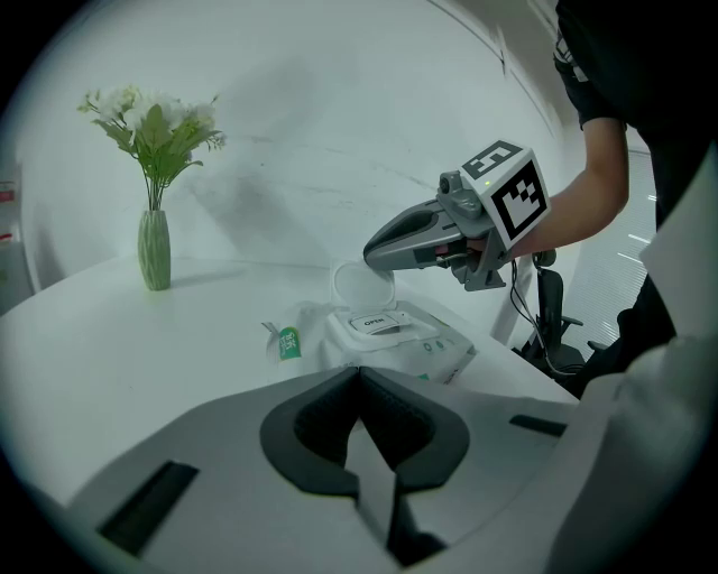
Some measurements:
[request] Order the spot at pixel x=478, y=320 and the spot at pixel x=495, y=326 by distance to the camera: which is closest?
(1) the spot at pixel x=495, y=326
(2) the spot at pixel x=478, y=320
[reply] (2)
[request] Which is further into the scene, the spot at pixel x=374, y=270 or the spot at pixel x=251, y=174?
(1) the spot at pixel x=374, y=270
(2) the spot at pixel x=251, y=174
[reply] (2)
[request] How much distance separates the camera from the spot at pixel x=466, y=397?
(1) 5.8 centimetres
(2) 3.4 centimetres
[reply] (1)
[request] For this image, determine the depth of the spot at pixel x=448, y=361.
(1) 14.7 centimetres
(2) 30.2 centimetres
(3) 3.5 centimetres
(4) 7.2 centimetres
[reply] (1)
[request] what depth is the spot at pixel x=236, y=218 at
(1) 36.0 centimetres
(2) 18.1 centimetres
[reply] (1)
